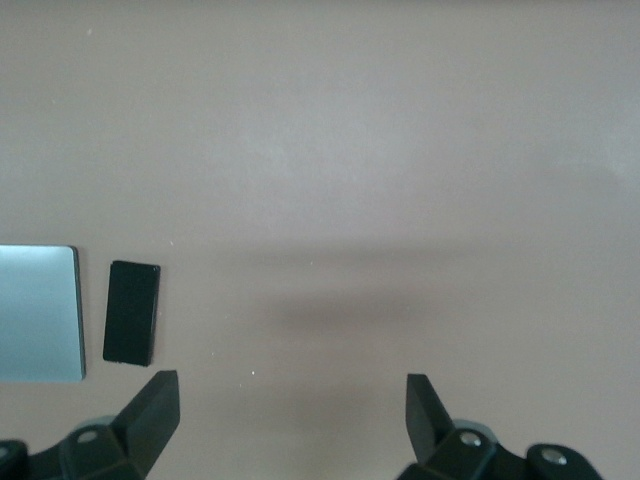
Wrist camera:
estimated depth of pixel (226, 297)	58 cm
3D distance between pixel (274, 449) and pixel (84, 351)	33 cm
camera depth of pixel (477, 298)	58 cm
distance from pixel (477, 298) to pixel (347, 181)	26 cm
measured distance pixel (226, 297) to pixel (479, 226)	39 cm
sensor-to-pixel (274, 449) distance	61 cm
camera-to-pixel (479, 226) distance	57 cm
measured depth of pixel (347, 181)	56 cm
